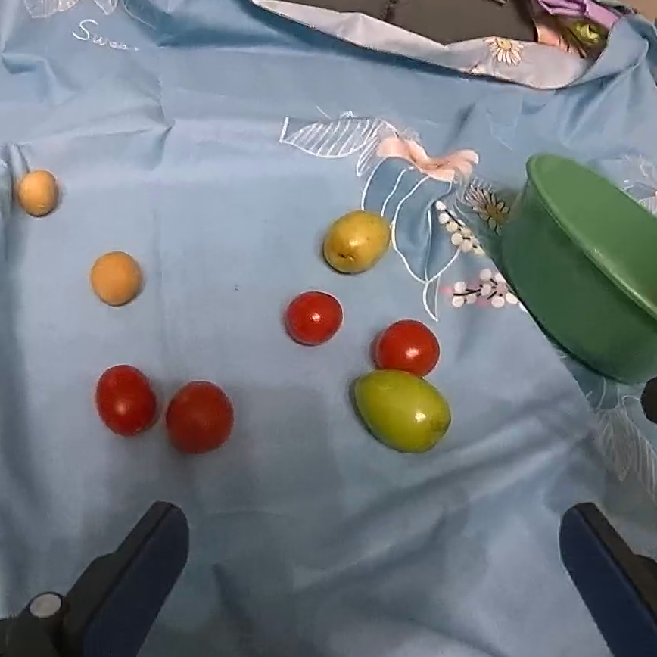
- dist the blue cloth at x=372, y=632 to the green fruit at x=406, y=413 (inches): 4
- farther object (the blue cloth at x=372, y=632 | the green fruit at x=406, y=413): green fruit
